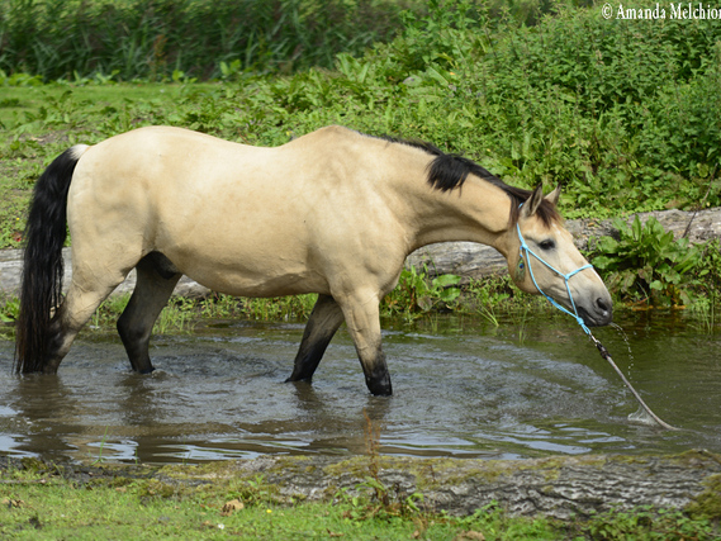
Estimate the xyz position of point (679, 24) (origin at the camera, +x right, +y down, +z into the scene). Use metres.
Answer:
(3.90, -3.00, 21.34)

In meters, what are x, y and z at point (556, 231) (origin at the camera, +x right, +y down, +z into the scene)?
(1.19, -0.24, 10.53)

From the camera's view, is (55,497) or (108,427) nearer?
(55,497)

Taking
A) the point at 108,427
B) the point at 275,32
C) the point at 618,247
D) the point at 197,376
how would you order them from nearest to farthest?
the point at 108,427 → the point at 197,376 → the point at 618,247 → the point at 275,32

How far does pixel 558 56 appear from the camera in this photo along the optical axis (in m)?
21.4

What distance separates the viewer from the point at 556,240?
413 inches

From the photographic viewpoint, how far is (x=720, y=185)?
1782 cm

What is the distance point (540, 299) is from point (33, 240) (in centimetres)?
608

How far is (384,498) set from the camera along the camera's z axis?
21.9 ft

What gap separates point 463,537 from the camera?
20.3ft

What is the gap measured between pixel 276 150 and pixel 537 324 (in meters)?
4.58

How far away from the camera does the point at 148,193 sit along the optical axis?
11.4 m

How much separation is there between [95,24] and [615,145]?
13.1m

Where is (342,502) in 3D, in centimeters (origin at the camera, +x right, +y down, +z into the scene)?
(-7, 90, 680)

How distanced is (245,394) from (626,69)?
33.7ft

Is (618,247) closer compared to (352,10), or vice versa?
(618,247)

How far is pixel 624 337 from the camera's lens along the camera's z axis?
46.5 ft

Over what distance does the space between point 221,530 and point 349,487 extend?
73cm

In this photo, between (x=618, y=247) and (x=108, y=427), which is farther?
(x=618, y=247)

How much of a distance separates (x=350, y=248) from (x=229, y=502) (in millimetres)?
4150

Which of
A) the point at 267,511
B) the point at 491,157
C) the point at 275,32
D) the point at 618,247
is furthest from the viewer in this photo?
the point at 275,32

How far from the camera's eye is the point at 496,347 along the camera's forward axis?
13.8 metres

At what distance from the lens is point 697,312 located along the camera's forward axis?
1583cm
